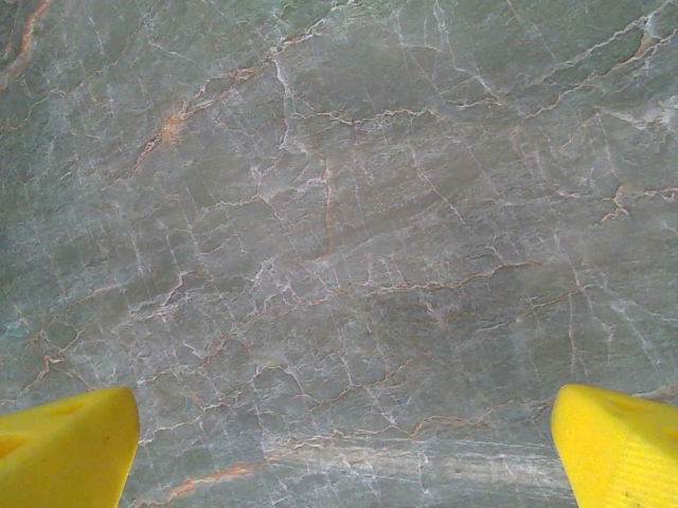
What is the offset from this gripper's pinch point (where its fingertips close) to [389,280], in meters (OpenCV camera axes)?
(0.018, -0.023, 0.075)

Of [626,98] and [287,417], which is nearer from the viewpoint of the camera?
[626,98]

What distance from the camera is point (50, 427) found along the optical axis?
0.237ft

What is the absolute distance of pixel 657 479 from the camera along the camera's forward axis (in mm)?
65

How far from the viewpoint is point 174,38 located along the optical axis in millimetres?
198

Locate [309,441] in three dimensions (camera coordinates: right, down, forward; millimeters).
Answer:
(-15, 85, 182)

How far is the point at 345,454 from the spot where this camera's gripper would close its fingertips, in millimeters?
99

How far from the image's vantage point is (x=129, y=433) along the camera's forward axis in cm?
9.1

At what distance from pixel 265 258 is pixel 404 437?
9.6cm

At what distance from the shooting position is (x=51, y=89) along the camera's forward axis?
0.225 metres

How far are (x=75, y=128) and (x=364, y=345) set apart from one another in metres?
0.191

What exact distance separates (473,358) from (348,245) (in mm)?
67

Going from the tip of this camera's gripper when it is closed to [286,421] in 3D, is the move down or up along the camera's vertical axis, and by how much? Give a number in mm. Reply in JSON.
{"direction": "down", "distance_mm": 42}

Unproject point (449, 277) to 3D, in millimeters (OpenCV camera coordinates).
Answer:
(41, 11, 161)

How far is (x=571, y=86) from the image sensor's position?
145 mm

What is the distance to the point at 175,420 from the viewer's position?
20.5 centimetres

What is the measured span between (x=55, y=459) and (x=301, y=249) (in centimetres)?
12.1

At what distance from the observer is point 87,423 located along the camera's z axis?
7.7cm

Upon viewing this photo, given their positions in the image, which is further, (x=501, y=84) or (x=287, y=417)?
(x=287, y=417)

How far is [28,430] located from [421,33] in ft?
0.558

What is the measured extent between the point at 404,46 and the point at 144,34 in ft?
0.432

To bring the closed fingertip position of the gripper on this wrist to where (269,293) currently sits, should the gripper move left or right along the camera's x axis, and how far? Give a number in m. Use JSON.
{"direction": "left", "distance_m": 0.033}

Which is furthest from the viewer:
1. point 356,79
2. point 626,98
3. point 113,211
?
point 113,211

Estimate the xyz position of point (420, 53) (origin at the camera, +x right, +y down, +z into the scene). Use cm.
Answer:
(3.0, -7.7, 16.2)

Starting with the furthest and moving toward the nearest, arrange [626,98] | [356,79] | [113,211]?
[113,211]
[356,79]
[626,98]

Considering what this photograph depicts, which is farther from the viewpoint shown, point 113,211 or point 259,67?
point 113,211

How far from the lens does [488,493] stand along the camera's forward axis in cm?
15.9
